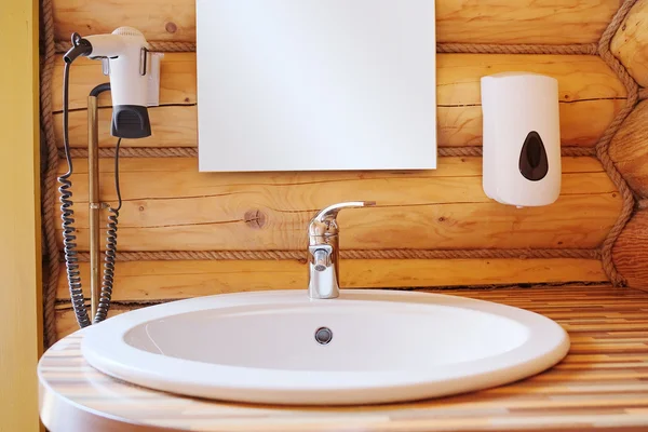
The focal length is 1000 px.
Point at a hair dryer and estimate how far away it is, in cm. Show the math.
Pixel: (121, 77)
Opposite edges: (107, 35), (142, 137)
Span in pixels = √((142 − 107)² + (137 − 35)²) = 108 px
Physical span ≈ 20.7 cm
Distance from the camera = focal length × physical span ÷ span in pixels = 1000 × 20.7 ÷ 108 = 191.7 cm
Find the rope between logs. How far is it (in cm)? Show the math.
Pixel: (193, 151)
Opposite edges: (59, 151), (595, 151)
Span in pixels = 595 − 59 = 536 px
Physical span ≈ 109.1 cm
Distance from the camera = focal length × physical span ÷ span in pixels = 1000 × 109.1 ÷ 536 = 203.5 cm
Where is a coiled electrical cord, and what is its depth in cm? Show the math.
Pixel: (69, 217)
Opposite edges: (73, 36), (91, 323)
Span in pixels = √((91 − 73)² + (323 − 36)²) = 288 px
Physical span ≈ 55.4 cm
Distance from the camera = focal length × physical span ÷ span in pixels = 1000 × 55.4 ÷ 288 = 192.4 cm
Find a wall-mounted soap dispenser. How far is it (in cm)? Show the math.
Pixel: (521, 138)
Opposite edges: (517, 72), (525, 205)
Span in pixels = √((525 − 517)² + (205 − 72)²) = 133 px
Physical span ≈ 26.1 cm
Distance from the camera = focal length × physical span ÷ span in pixels = 1000 × 26.1 ÷ 133 = 196.2 cm
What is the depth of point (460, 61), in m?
2.067
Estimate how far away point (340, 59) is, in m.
2.038
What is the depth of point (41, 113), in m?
2.025
